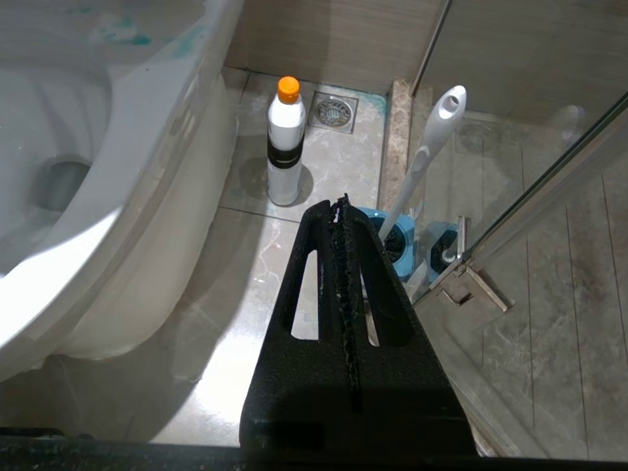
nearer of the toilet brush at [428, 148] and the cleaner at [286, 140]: toilet brush
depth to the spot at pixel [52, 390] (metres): 0.639
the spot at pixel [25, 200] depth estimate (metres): 0.527
